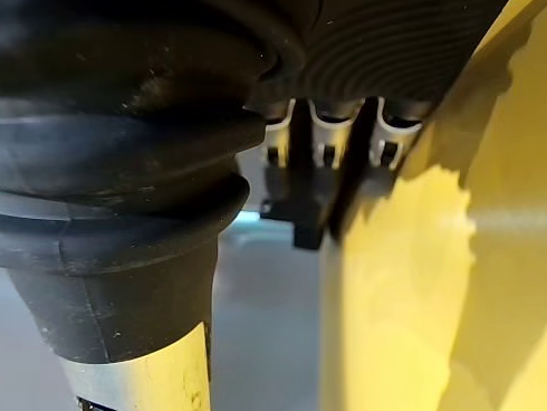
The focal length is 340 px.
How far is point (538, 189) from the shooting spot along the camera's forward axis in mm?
76

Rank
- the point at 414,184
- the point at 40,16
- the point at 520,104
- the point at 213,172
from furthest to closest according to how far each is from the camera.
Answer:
1. the point at 414,184
2. the point at 520,104
3. the point at 213,172
4. the point at 40,16

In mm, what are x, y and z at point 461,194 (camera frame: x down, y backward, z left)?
(-3, -103, -59)

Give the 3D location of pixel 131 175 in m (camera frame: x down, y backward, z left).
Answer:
(-0.004, -0.047, 0.019)

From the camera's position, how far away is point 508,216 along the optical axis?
8.4cm

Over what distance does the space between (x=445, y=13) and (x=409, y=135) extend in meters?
0.058

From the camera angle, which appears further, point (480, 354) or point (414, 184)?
point (414, 184)

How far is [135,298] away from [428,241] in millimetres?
87

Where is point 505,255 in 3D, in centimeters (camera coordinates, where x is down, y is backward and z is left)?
(1.3, -8.3, -5.9)

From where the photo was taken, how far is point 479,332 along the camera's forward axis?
0.083 m

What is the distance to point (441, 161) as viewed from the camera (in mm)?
113

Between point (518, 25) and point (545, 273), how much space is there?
0.219 feet

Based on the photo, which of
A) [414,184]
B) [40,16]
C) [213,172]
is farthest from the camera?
[414,184]

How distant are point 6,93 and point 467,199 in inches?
4.30

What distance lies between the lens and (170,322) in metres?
0.067

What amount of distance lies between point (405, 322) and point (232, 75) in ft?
0.323

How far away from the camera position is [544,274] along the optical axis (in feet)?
0.233

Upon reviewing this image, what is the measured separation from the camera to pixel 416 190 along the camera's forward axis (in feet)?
0.401

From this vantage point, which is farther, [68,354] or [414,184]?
[414,184]

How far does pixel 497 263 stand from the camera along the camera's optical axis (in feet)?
0.281

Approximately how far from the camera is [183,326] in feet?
0.230

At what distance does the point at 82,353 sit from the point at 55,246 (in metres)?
0.028
